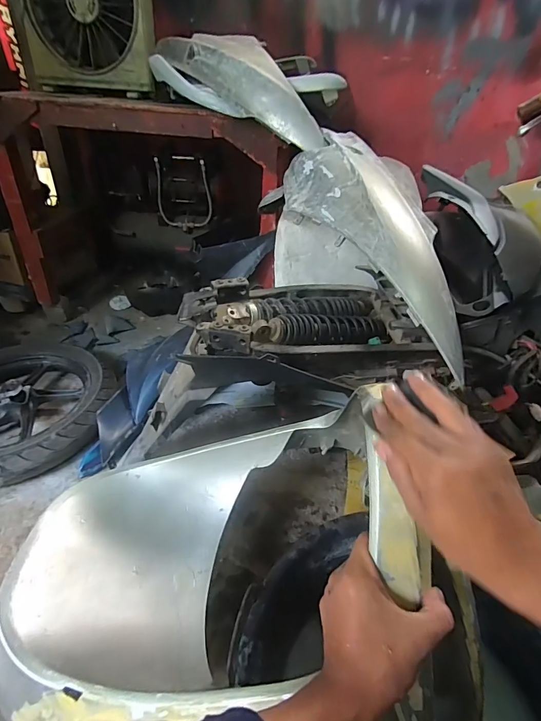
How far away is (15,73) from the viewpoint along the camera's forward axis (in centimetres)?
143.6

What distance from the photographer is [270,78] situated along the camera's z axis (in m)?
0.876

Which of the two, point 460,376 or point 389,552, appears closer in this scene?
point 389,552

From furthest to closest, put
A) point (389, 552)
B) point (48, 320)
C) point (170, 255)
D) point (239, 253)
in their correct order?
point (170, 255)
point (48, 320)
point (239, 253)
point (389, 552)

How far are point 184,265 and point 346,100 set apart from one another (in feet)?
2.761

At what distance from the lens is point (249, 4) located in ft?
4.095

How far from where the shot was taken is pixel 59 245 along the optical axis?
1.471 metres

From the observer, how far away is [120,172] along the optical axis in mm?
1398

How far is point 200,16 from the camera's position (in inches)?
49.58

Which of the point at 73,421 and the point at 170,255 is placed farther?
the point at 170,255

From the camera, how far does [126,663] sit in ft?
1.556

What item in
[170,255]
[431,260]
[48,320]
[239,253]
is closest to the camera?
[431,260]

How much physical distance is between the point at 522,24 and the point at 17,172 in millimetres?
1566

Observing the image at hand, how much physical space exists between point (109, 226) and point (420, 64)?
1250 mm

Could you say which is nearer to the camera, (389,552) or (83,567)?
(389,552)

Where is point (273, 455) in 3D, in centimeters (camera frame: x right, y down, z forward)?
(0.6, 15.8, 63.5)

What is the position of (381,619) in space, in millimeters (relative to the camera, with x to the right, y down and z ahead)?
(86, 200, 295)

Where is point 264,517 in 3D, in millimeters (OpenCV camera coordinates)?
(-13, 338, 817)

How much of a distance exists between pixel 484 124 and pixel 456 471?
152.8 centimetres

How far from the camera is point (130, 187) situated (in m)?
1.417

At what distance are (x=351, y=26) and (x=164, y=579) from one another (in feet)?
5.362

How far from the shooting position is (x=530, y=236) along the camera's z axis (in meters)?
0.651

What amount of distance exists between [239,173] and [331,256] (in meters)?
0.579
